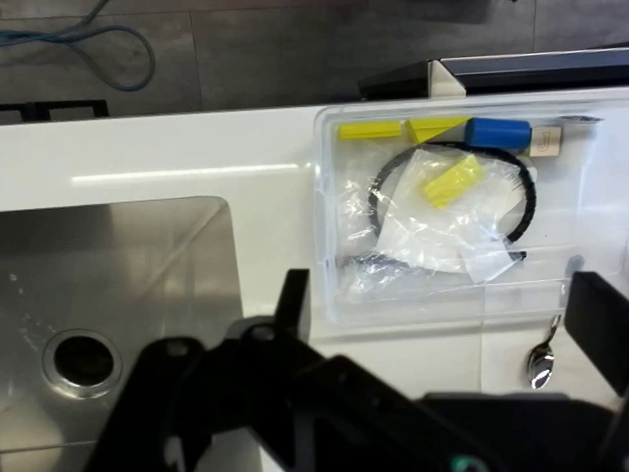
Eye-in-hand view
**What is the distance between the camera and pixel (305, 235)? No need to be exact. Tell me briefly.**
Pixel (305, 235) sits 54 cm from the camera.

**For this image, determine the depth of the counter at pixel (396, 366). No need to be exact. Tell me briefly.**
From the viewpoint of this photo, the counter at pixel (396, 366) is 58 cm away.

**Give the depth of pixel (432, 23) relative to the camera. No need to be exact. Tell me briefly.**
From where the picture was taken, pixel (432, 23) is about 132 cm away.

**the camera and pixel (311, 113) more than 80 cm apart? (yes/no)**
no

